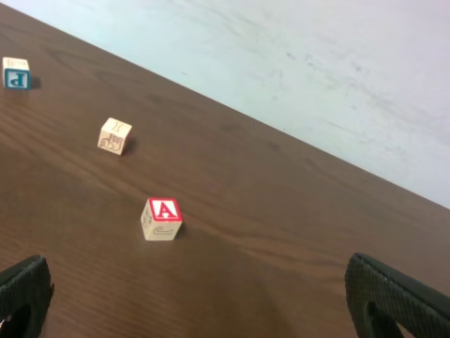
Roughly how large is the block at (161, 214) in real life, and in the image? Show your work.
Physical size ≈ 4.1 cm
Opposite edges: (161, 198), (161, 240)
Apparent size = 240 − 198 = 42 px
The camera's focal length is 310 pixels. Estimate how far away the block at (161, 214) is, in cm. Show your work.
Depth = focal length × physical size / apparent size = 310 × 4.1 / 42 = 30.3 cm
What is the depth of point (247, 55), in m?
0.572
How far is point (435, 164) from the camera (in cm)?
60.6
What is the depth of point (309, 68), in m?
0.563
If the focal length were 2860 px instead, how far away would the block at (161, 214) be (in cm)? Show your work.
Depth = focal length × physical size / apparent size = 2860 × 4.1 / 42 = 279.2 cm
